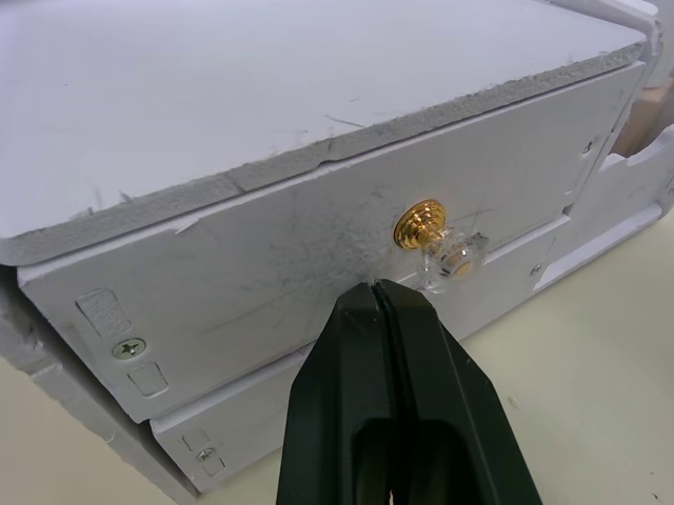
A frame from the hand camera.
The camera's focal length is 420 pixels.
### How far would I have to move to get from pixel (660, 164) to the gold knob near (419, 223) in a straight line?
[A] 3.4 inches
[B] 6.4 inches
B

### How far would I have to move to get from pixel (647, 71) to pixel (185, 429) in a straight line?
[A] 6.0 inches
[B] 9.5 inches
A

### How far would I have to move to get from pixel (390, 298) to pixel (612, 243) in a straight line?
[A] 3.7 inches
[B] 6.9 inches
[C] 12.9 inches
[D] 2.0 inches
B

